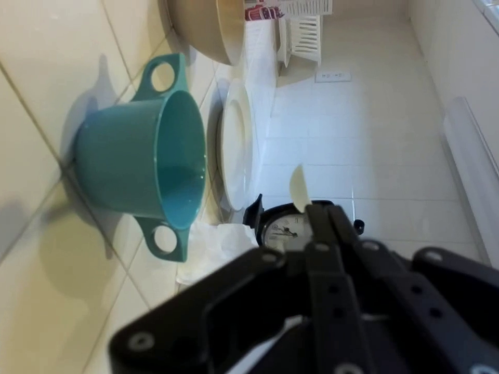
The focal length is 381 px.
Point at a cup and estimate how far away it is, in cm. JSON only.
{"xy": [126, 161], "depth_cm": 22.4}
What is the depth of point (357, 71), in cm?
130.3
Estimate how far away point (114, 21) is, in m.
0.284
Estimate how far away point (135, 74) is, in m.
0.318
